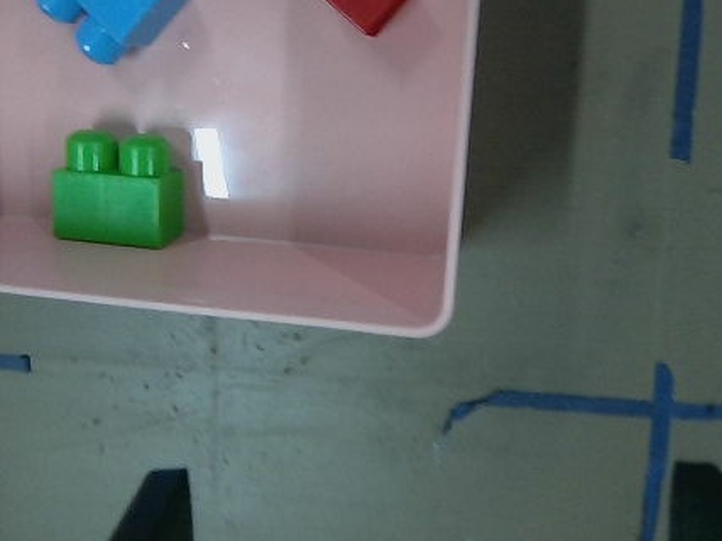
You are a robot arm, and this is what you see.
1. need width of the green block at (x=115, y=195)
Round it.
It's about 7 centimeters across.
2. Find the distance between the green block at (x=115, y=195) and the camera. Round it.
About 42 centimeters from the camera.
